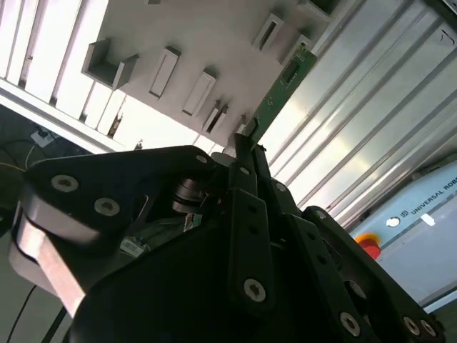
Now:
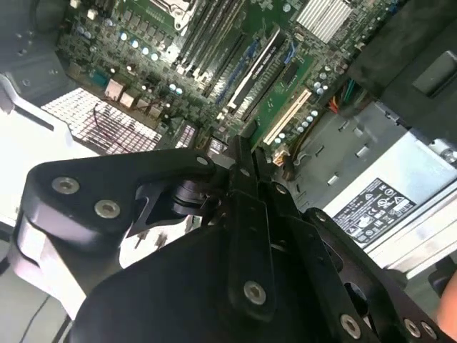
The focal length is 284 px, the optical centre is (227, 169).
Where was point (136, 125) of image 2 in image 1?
out of view
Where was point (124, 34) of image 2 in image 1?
out of view
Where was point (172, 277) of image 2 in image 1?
on the gripper
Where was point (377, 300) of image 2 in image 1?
on the gripper
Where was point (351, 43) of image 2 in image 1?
out of view
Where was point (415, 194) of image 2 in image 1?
out of view
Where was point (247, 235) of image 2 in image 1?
on the gripper
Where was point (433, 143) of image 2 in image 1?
out of view
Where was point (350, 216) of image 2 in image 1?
out of view
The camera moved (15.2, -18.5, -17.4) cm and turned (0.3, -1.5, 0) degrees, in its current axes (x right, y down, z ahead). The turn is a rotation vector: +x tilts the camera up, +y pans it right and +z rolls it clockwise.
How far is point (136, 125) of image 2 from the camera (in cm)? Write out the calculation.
In image 1: out of view, so can't triangulate
Estimated depth ≈ 34.4 cm
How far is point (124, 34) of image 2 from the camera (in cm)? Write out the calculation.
In image 1: out of view, so can't triangulate
Estimated depth ≈ 33.0 cm
